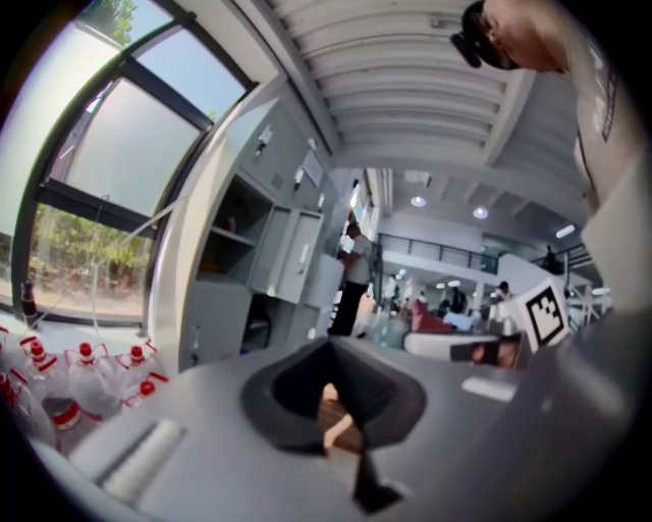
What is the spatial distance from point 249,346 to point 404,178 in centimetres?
591.4

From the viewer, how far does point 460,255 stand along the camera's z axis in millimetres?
4898

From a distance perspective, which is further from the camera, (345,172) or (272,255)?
(345,172)

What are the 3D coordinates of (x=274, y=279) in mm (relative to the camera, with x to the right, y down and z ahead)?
(-233, 81, 650)

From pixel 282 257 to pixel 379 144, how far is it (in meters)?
1.94

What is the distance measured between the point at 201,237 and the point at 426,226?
22.533ft

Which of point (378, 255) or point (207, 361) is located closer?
point (207, 361)

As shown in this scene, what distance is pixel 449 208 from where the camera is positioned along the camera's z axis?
15.936ft

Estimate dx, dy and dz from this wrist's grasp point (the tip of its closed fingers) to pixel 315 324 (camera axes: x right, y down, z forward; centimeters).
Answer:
(-8.2, 32.3, 76.2)

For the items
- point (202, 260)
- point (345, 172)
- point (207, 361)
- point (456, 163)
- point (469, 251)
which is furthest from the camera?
point (469, 251)

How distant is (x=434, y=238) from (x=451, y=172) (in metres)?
4.85

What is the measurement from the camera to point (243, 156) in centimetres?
48.7

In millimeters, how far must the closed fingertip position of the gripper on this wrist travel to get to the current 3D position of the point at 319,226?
606

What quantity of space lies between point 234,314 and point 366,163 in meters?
2.12

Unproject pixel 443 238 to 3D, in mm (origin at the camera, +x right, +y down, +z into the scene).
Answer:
(4580, -927, 5206)

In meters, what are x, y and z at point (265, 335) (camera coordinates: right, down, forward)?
(-0.399, 0.478, 0.888)

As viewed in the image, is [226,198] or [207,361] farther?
[226,198]

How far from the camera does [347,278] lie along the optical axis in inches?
75.43

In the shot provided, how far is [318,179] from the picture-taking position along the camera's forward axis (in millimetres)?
979

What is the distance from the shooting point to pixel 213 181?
47.8 cm

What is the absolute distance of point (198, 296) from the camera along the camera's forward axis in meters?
0.45

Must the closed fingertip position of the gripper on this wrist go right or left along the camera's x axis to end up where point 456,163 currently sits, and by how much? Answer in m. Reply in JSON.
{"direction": "right", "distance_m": 1.406}

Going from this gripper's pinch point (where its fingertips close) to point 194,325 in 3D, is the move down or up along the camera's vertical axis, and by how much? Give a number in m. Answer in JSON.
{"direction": "down", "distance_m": 0.185}

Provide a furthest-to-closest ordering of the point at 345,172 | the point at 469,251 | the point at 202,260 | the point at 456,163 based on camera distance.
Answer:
the point at 469,251 → the point at 345,172 → the point at 456,163 → the point at 202,260

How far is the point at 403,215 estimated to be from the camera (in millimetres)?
5935

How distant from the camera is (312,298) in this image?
1242 millimetres

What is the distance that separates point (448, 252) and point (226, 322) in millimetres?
6914
